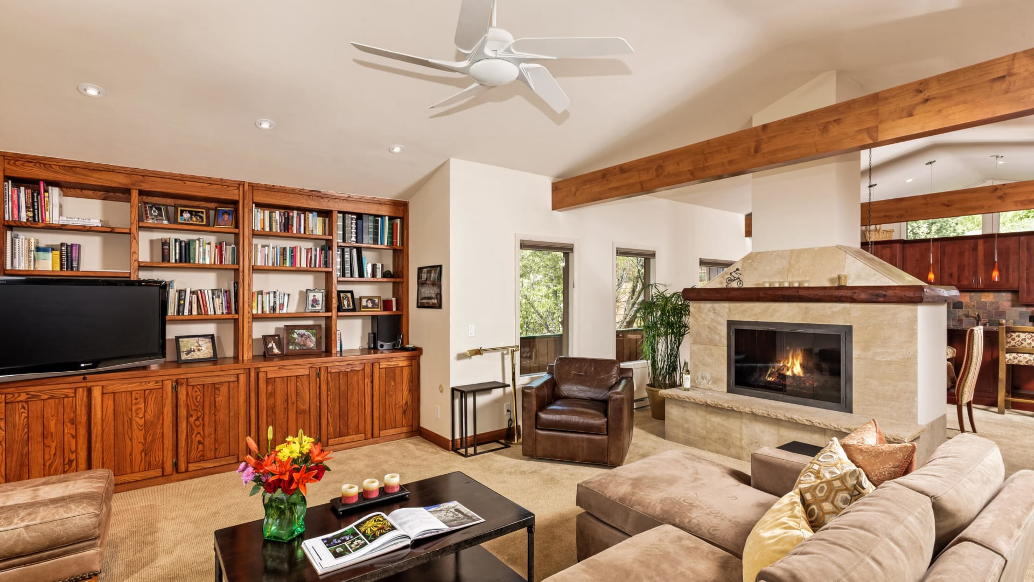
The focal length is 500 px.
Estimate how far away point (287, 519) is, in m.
2.02
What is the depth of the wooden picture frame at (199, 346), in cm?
421.5
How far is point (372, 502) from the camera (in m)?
2.37
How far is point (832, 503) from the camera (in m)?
1.65
